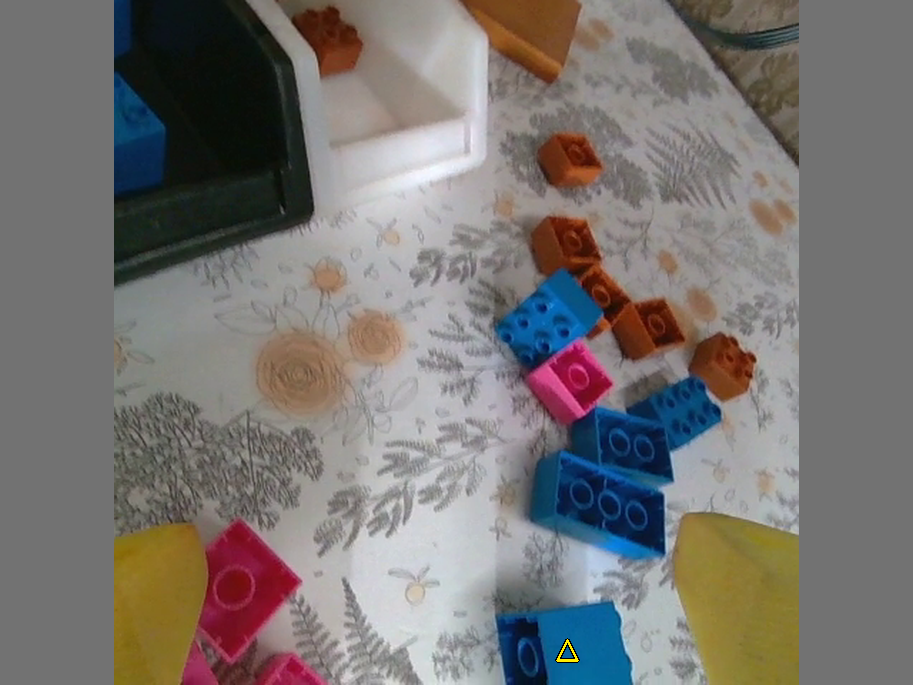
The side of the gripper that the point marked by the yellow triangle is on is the right.
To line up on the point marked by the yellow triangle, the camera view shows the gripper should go down.
